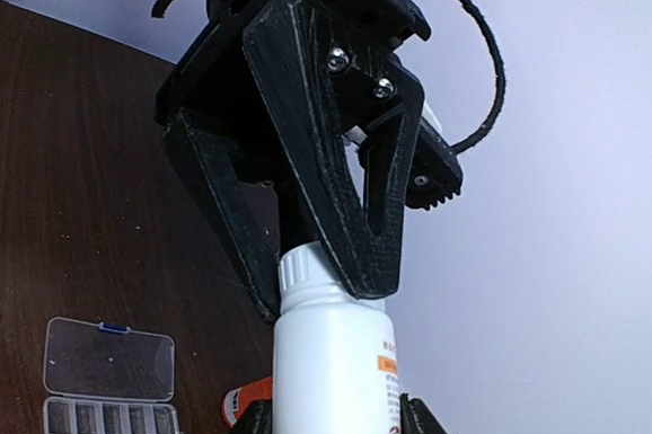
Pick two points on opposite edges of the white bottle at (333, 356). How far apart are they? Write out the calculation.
Physical size ≈ 3.1 cm
Edges: (274, 356), (395, 356)
Size in the image = 395 - 274 = 121 px
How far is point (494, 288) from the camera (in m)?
0.61
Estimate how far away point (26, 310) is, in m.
0.26
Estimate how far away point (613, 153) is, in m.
0.52
